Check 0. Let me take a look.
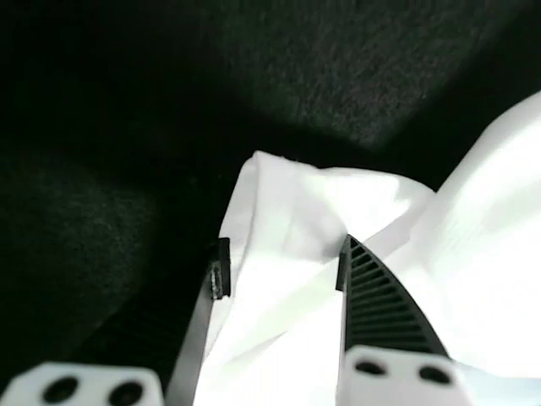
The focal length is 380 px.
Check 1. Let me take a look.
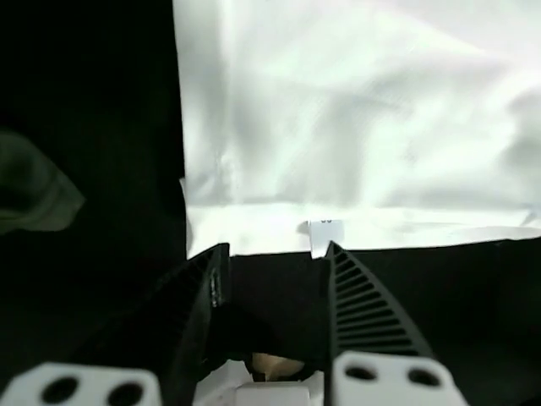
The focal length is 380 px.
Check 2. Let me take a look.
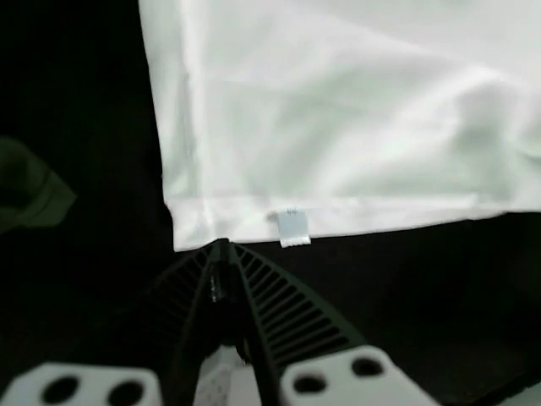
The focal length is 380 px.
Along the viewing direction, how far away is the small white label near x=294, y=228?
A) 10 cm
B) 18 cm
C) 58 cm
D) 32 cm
B
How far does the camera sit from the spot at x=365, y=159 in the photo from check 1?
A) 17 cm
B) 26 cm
A
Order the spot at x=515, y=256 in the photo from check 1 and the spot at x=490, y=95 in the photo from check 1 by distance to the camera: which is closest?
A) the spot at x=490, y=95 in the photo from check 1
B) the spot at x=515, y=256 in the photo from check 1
A
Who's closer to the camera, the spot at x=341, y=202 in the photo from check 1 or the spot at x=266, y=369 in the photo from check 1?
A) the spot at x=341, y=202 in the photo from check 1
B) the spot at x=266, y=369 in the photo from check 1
A
